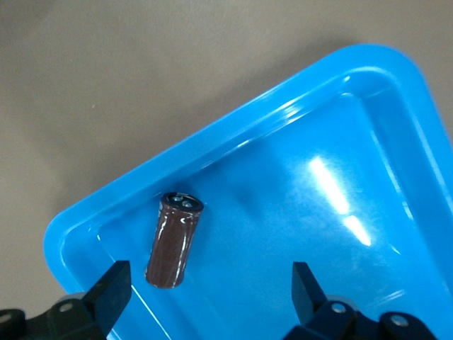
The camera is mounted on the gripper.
**The dark cylindrical capacitor at (180, 212) — how far ahead of the fingertips along the approach axis? A rough figure will do.**
1 centimeter

**How much do the fingers need to go left or right to get in line with the dark cylindrical capacitor at (180, 212)? A rough figure will do.**
left: 2 centimeters

**up or down, end-effector frame, gripper line to the dark cylindrical capacitor at (180, 212), how far
A rough figure will do.**
up: 4 centimeters

